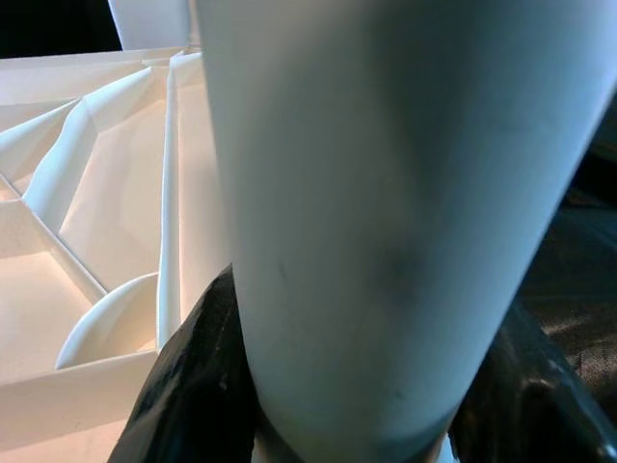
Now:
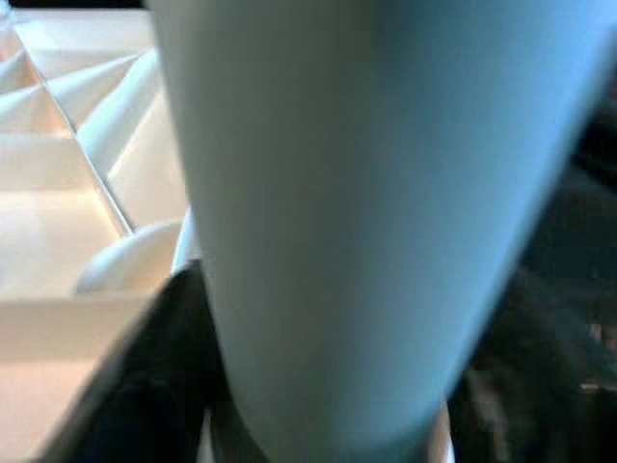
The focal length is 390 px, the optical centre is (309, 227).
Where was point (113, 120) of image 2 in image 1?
[56, 175]
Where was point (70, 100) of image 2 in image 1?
[6, 160]
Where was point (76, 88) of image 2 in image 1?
[13, 146]
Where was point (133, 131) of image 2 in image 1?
[79, 183]
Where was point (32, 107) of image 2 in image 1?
out of view
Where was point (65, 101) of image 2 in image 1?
[2, 162]
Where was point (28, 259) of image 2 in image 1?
out of view
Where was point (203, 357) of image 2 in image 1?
on the gripper
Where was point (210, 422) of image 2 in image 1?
on the gripper
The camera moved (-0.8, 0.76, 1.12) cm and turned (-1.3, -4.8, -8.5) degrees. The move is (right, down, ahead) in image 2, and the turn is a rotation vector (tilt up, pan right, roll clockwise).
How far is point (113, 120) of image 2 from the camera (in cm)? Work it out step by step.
In image 1: (56, 175)
Lens distortion: small
Corrected for the turn = (56, 175) rotated by (1.3, 4.8, 8.5) degrees = (110, 136)
Disparity in y = 136 - 120 = 16 px
Pixels from centre = 136 - 227 = -91 px
Depth = (focal length × move down - pixels from centre × move ahead) / disparity = (390 × 0.76 - (-91) × 1.12) / 16 = (296.4 - (-101.92)) / 16 = 398.32 / 16 = 24.9 cm
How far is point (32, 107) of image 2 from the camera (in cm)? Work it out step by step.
In image 1: out of view, so can't triangulate
Depth ≈ 24.1 cm
